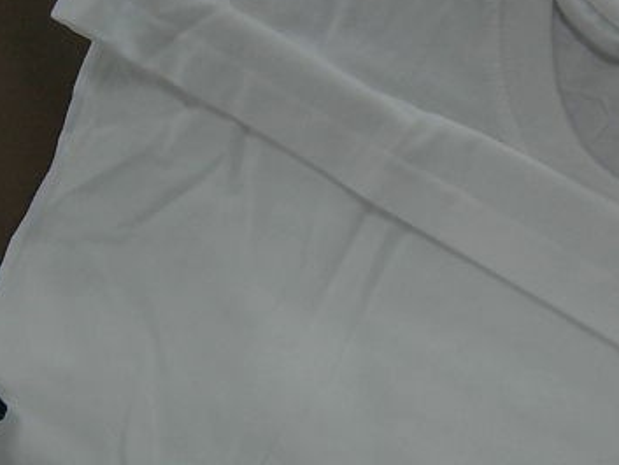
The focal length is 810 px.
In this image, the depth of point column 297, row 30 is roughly 36 cm.
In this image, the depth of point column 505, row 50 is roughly 34 cm.
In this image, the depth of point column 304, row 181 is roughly 36 cm.
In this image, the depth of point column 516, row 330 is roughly 34 cm.
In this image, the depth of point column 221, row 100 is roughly 37 cm.
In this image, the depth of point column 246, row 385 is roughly 37 cm.
